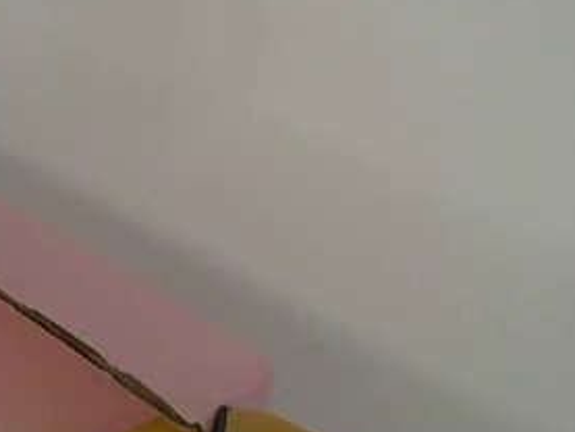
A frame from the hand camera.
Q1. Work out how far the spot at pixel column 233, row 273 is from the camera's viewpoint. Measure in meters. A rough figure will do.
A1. approximately 0.24 m

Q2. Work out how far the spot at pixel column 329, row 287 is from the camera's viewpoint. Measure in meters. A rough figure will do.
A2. approximately 0.24 m

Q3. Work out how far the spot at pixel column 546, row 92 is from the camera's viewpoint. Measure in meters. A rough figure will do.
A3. approximately 0.31 m

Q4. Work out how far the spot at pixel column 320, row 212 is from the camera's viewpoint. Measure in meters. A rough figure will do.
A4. approximately 0.26 m

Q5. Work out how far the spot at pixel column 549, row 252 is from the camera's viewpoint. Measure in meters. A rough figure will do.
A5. approximately 0.26 m

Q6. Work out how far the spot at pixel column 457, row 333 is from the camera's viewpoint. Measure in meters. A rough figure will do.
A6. approximately 0.24 m

